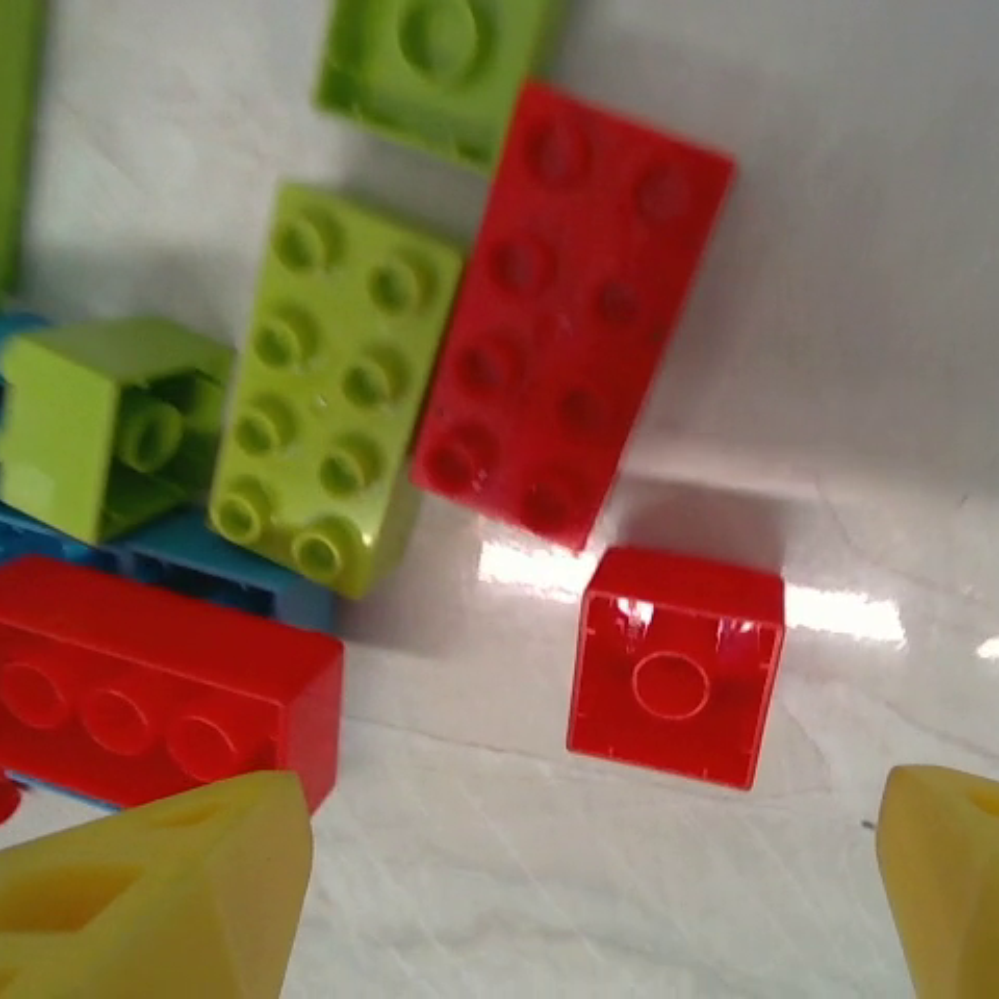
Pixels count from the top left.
If the image gets a direction arrow showing which way the gripper must move to reach the lime green brick at pixel (311, 490), does it point left or right? Return JSON.
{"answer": "left"}
If the camera image were accidentally flipped horizontally once, which side of the gripper would the lime green brick at pixel (311, 490) be on, left or right? Return JSON.
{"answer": "right"}
